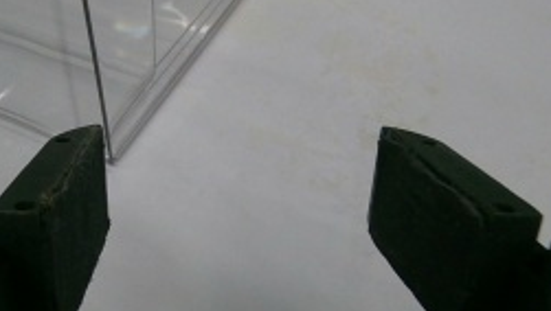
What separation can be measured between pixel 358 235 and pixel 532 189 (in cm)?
8.0

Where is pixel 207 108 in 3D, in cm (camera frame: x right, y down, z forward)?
(-3.1, -2.1, 21.4)

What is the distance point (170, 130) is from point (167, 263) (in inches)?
2.47

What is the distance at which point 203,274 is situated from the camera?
164 mm

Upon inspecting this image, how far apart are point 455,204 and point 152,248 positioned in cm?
11.6

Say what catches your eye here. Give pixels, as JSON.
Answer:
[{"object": "clear box", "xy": [66, 22]}]

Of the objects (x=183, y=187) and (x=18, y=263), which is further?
(x=183, y=187)

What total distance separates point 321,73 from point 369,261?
10.1 centimetres

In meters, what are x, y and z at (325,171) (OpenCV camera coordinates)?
(0.020, 0.007, 0.202)

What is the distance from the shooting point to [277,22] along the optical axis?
0.263 meters

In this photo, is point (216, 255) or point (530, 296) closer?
point (530, 296)

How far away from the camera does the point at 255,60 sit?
240mm

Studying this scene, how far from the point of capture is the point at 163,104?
211 millimetres

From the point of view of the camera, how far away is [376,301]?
0.557 ft

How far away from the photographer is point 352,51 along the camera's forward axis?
255 millimetres

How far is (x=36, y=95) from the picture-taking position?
20.3 cm

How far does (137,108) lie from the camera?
0.674ft

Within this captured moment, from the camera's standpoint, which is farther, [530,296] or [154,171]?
[154,171]
